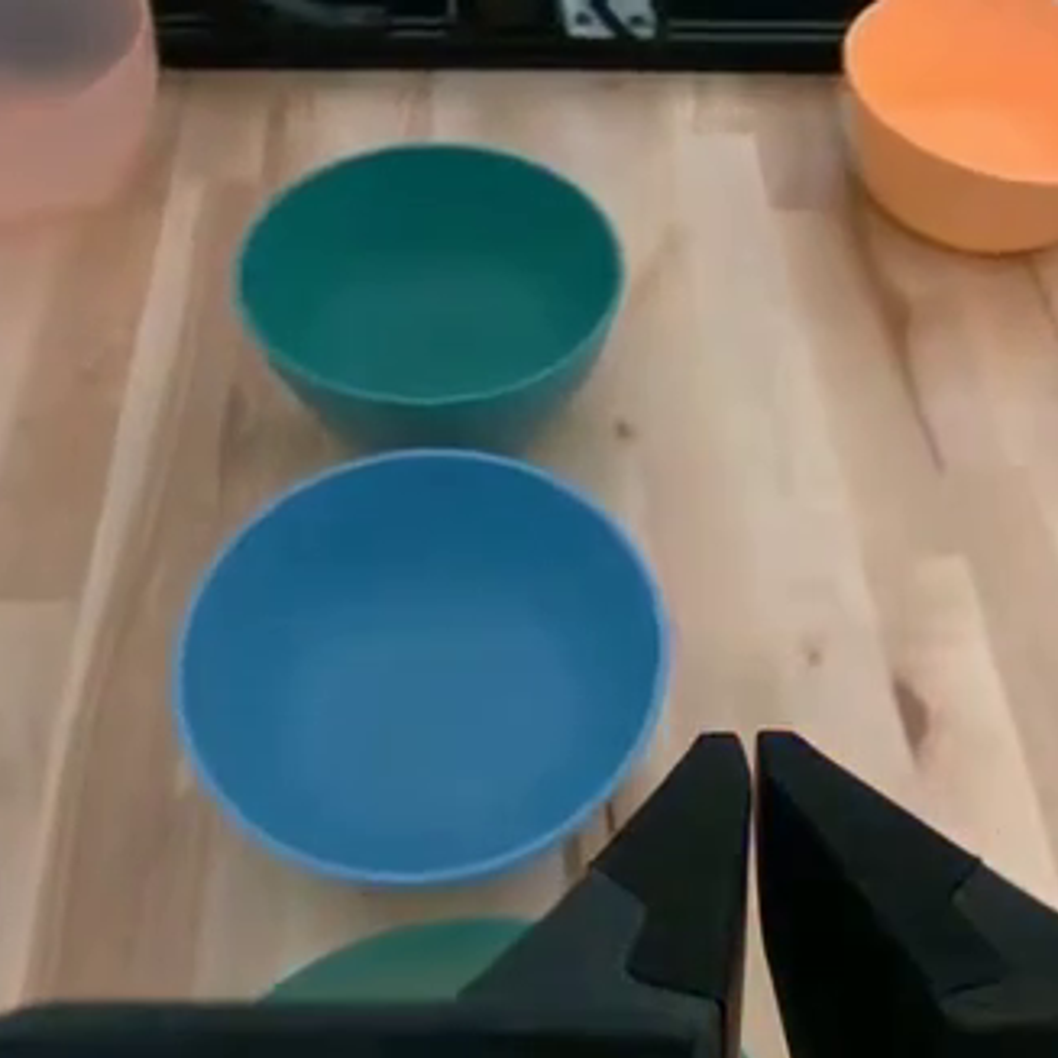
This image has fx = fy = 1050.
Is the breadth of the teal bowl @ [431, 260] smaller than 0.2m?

yes

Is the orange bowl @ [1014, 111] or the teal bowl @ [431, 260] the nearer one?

The teal bowl.

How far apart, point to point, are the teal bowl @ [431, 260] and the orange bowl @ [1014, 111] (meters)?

~0.350m

